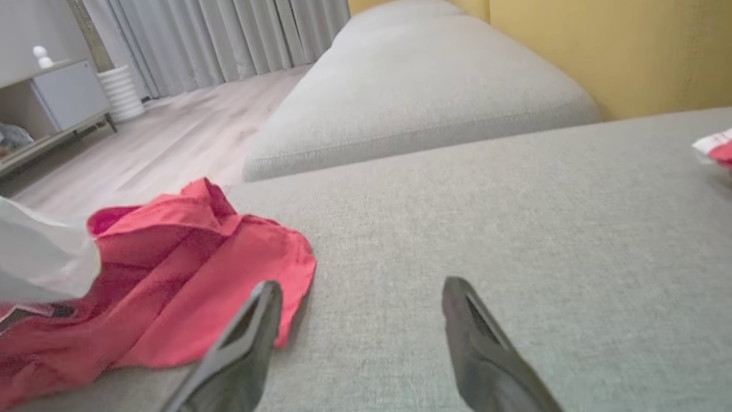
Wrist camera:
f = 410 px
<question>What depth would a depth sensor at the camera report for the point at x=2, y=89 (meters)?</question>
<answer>It's roughly 2.25m from the lens.</answer>
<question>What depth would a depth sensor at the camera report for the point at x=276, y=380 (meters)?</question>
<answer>It's roughly 0.18m from the lens.</answer>
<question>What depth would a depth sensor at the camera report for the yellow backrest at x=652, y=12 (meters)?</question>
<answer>It's roughly 0.52m from the lens.</answer>
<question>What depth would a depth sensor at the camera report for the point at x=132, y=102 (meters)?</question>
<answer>It's roughly 3.10m from the lens.</answer>
